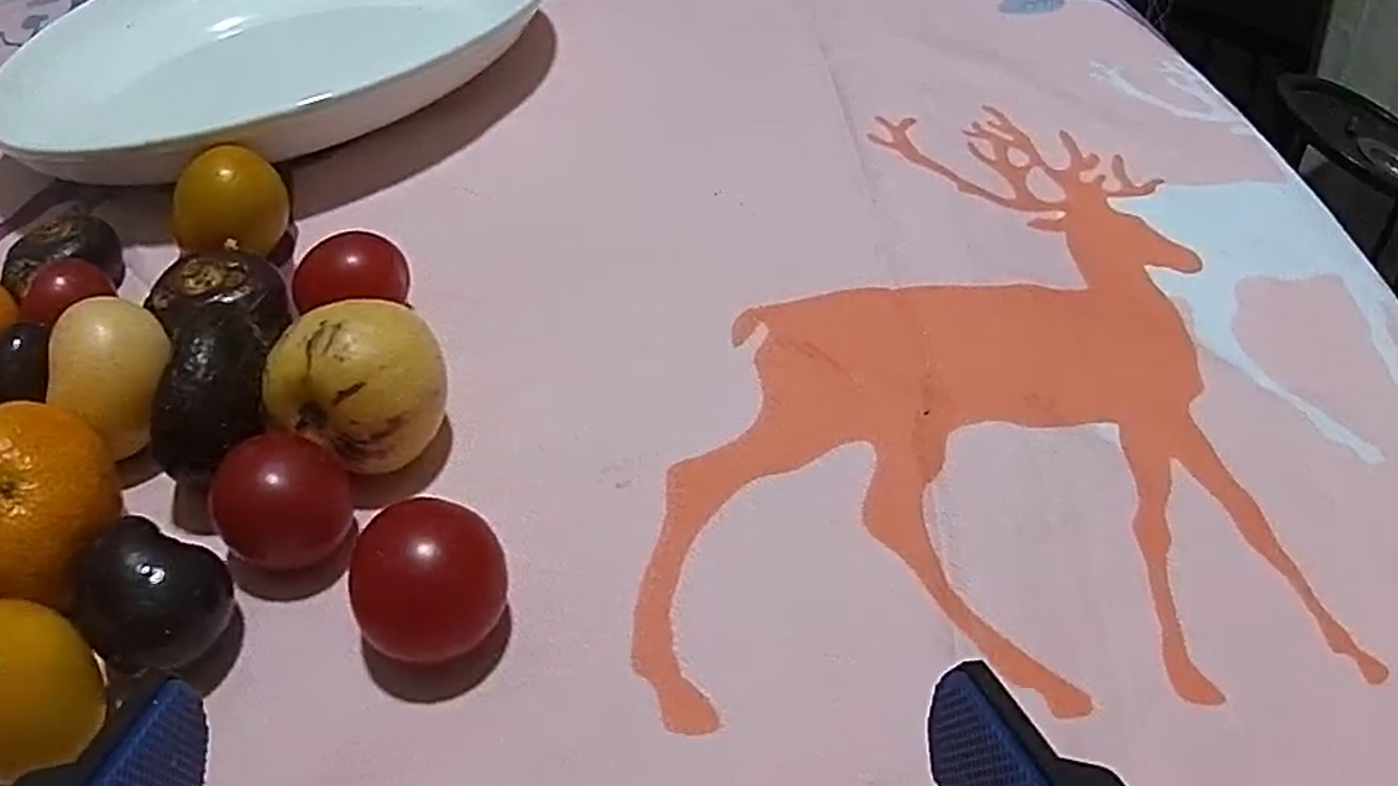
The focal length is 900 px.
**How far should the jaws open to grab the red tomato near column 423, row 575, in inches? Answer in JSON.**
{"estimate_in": 1.2}

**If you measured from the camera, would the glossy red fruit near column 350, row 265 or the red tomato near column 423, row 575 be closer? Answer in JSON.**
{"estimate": "red tomato"}

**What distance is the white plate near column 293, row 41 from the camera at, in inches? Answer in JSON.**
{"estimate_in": 14.8}

